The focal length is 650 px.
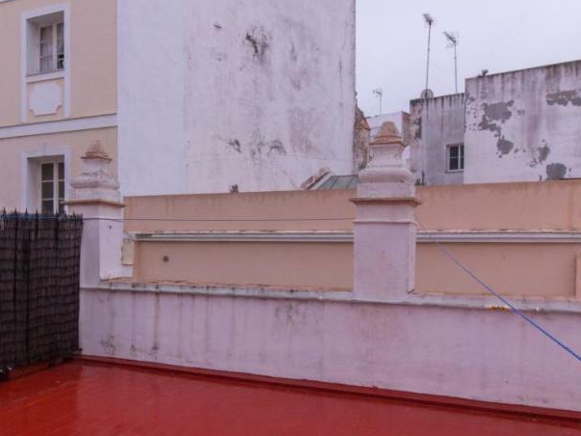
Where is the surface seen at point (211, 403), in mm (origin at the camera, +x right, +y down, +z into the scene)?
(-748, 1745, 5986)

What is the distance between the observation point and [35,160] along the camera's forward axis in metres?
12.6

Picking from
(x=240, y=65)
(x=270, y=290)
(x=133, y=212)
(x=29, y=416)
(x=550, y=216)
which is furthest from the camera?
(x=240, y=65)

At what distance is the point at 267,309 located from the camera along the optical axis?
6.82 meters

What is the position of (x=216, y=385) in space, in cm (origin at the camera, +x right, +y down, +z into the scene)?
(-78, 175, 670)

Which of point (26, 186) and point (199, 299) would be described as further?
point (26, 186)

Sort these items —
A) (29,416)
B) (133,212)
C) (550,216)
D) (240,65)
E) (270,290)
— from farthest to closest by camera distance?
(240,65) > (133,212) > (550,216) > (270,290) > (29,416)

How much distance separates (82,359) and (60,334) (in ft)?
1.61

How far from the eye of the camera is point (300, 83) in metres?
16.6

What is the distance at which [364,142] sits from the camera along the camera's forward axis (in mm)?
20320

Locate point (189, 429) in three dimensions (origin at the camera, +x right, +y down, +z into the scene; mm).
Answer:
(-832, 1736, 5184)

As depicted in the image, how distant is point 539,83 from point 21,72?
12.4 meters

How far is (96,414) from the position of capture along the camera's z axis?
18.0 feet

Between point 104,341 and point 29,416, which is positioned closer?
point 29,416

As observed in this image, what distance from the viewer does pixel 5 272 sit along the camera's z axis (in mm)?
6484

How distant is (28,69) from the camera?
496 inches

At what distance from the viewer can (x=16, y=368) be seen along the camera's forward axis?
6.69 m

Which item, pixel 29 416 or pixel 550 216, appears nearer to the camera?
pixel 29 416

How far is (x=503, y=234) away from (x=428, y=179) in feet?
40.3

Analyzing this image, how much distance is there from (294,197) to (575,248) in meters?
4.01

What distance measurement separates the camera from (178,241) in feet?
36.4

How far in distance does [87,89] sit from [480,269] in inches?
294

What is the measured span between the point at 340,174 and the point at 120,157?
7.91 metres
